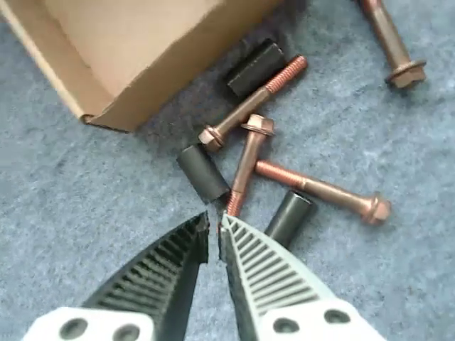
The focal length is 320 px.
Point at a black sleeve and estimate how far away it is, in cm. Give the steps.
Position in the image: (202, 172)
Endpoints: (185, 148), (219, 198)
Size in pixels = sqrt((219 - 185)^2 + (198 - 148)^2) = 60 px
Actual size ≈ 3.5 cm
Depth = focal length * actual size / size in pixels = 320 * 3.5 / 60 = 18.7 cm
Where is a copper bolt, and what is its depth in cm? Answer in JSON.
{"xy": [245, 160], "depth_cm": 18.5}
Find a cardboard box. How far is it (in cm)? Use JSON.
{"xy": [143, 50], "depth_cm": 20.8}
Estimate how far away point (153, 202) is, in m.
0.207
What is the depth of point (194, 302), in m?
0.202
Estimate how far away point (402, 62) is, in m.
0.166
